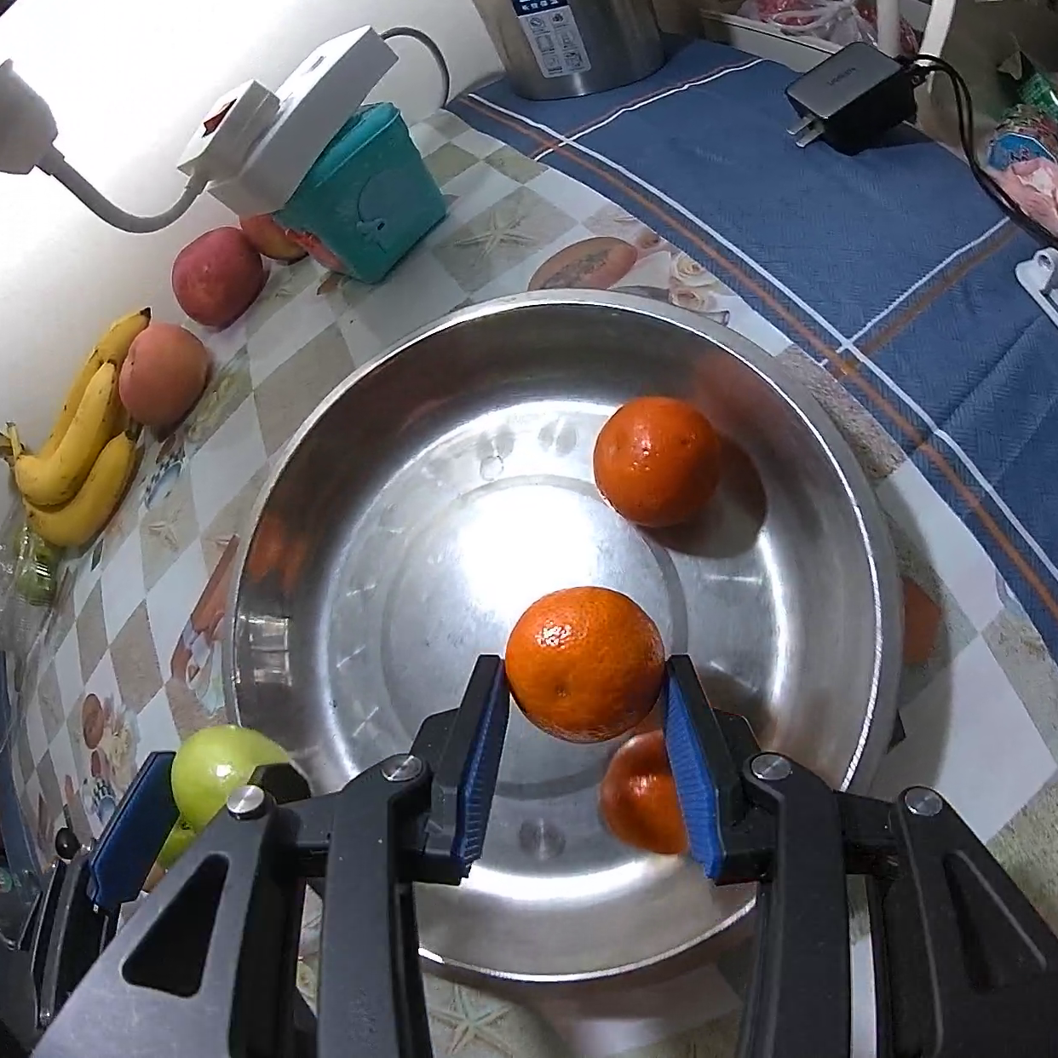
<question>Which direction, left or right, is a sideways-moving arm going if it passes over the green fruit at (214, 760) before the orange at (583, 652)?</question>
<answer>Right.</answer>
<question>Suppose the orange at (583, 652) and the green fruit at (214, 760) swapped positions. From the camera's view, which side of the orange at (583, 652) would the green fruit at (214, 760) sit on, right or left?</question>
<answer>Right.</answer>
